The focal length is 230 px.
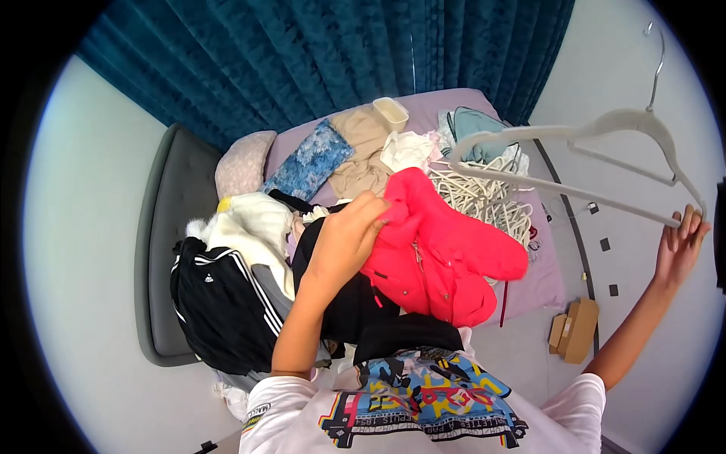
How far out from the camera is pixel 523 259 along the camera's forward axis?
0.752 meters

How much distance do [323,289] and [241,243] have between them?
2.369ft

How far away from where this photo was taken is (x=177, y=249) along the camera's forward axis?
803 millimetres

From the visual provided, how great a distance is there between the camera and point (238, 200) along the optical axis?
113.6 centimetres

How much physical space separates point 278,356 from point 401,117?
1.371m

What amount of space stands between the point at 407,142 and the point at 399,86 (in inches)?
19.02

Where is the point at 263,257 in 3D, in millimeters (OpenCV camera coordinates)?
(-467, 92, 872)

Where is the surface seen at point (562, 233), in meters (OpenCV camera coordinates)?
(1.501, -0.012, 1.451)

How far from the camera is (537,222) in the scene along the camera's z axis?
3.710ft

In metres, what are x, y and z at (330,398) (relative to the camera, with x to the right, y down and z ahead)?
(-0.063, 0.216, 0.249)

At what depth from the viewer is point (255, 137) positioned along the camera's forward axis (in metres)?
1.427

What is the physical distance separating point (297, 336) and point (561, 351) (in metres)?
1.815

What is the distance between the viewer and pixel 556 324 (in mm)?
1265

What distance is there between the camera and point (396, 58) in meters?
1.118

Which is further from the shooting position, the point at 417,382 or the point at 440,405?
the point at 417,382

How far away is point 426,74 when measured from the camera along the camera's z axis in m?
1.276

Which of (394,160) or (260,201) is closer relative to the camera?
(260,201)

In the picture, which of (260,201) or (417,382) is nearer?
(417,382)

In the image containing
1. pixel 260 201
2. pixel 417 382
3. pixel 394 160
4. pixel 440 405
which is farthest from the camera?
pixel 394 160

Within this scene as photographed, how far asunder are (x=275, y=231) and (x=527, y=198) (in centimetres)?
140.5

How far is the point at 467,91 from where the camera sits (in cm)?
137.1

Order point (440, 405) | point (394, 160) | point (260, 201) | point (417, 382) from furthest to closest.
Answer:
point (394, 160) > point (260, 201) > point (417, 382) > point (440, 405)

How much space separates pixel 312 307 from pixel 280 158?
4.923 feet
